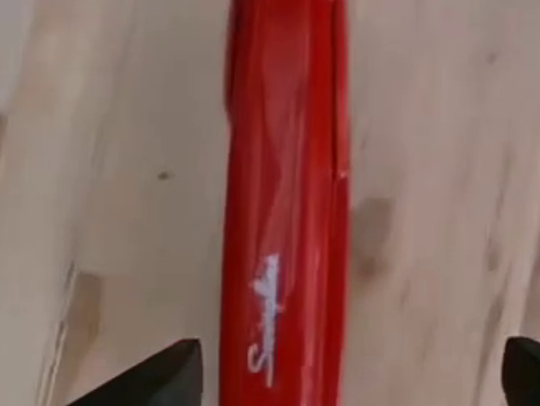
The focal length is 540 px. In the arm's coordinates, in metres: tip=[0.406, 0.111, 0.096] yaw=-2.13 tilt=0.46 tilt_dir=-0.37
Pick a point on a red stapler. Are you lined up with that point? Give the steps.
Red stapler: pixel (288, 65)
Where the gripper would land: (360, 340)
Error right in the picture ≈ -0.022 m
Error up in the picture ≈ 0.089 m
Picture right, in the arm's axes = (cos(yaw), sin(yaw)) = (cos(-2.13), sin(-2.13)) = (-0.531, -0.848)
Picture up, in the arm's axes = (-sin(yaw), cos(yaw)) = (0.848, -0.531)
Move = error right × picture right + error up × picture up = -0.022 × (-0.531, -0.848) + 0.089 × (0.848, -0.531) = (0.087, -0.029) m
Goal = tip + move = (0.406, 0.111) + (0.087, -0.029) = (0.493, 0.082) m
Distance to move = √(0.087² + (-0.029)²) = 0.092 m
Lined up (within 0.02 m)? 0.092 ≥ 0.02, so no
